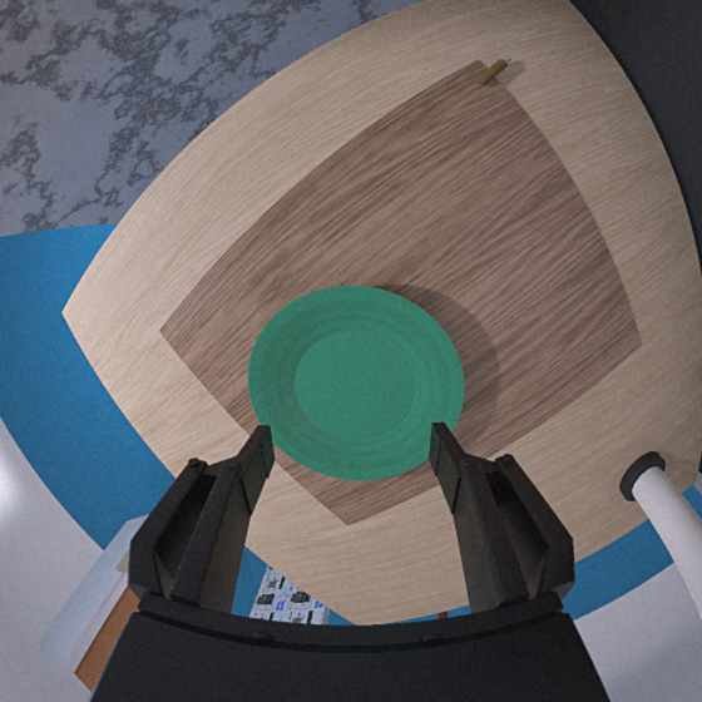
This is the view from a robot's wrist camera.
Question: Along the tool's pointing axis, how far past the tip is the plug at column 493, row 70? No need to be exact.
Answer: approximately 5 inches

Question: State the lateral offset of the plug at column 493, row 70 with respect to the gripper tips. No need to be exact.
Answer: 5 inches right

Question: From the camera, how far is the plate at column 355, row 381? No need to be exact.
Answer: approximately 13 inches

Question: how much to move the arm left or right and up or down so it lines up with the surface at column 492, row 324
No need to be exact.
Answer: 5 inches right, 1 inch up

